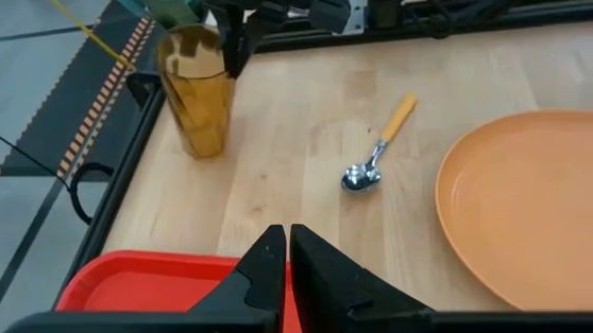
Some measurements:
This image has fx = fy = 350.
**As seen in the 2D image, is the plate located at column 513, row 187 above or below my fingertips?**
Above.

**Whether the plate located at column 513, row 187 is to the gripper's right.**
Yes.

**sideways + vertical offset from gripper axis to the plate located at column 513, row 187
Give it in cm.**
Right by 27 cm, down by 7 cm.

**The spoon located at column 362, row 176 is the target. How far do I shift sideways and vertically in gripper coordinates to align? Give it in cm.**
Right by 12 cm, down by 7 cm.

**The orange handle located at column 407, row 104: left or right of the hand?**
Right.

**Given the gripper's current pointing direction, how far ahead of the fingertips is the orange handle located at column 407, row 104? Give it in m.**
0.38 m.

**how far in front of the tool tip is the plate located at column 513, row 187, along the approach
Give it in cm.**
26 cm.

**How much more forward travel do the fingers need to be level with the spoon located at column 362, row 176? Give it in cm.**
29 cm.

